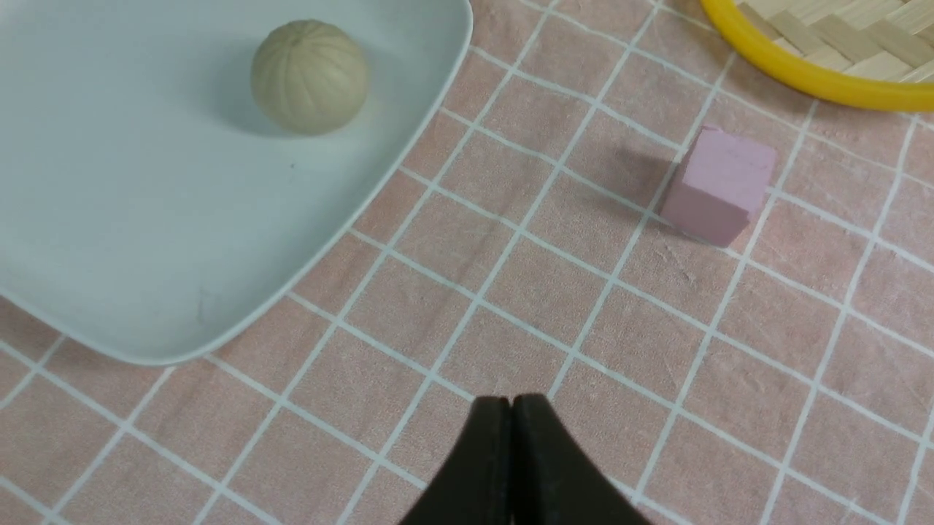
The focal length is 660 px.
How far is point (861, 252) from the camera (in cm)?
31.2
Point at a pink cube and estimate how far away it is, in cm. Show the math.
Location: (715, 199)
Edge pixels: (699, 237), (738, 137)
Apparent size = sqrt((738 - 699)^2 + (237 - 137)^2) = 107 px
Real size ≈ 4.7 cm
Distance = focal length * real size / apparent size = 660 * 4.7 / 107 = 29.0 cm
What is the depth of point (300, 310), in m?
0.295
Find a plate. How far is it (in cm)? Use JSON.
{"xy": [176, 208], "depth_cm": 30.8}
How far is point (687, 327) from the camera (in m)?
0.296
